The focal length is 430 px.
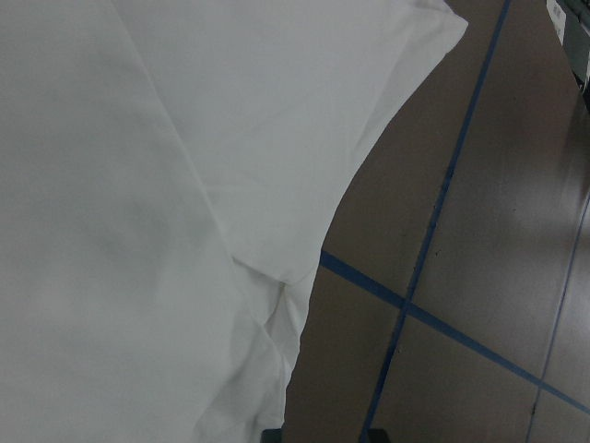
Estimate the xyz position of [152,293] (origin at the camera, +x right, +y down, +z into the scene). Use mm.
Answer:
(-71, 34, 212)

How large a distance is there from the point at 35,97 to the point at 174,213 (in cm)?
7.7

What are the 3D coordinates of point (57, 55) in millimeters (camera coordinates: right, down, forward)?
(-97, -69, 174)

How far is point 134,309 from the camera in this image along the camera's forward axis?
0.677ft

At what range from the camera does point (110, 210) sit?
0.635ft

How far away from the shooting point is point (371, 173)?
12.62 inches

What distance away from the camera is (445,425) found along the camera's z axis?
44.1 cm

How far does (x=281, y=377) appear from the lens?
25.8 cm

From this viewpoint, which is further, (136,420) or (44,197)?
(136,420)

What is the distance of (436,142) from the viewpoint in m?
0.376

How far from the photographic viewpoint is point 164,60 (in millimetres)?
204

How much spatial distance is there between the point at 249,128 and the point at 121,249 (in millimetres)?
95

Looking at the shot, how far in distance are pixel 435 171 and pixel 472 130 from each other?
7.4 centimetres

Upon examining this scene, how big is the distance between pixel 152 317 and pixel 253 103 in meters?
0.126

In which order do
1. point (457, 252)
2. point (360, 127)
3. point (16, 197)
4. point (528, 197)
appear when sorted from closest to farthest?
1. point (16, 197)
2. point (360, 127)
3. point (457, 252)
4. point (528, 197)

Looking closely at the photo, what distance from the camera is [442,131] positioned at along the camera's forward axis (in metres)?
0.380

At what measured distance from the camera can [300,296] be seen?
0.266m

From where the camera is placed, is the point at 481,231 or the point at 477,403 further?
the point at 477,403

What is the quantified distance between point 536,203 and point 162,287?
503 millimetres

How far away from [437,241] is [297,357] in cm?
18.2

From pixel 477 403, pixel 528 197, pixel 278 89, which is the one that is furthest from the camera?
pixel 528 197

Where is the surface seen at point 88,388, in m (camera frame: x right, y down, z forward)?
(-0.094, 0.075, 0.196)

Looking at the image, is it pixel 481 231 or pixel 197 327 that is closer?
pixel 197 327
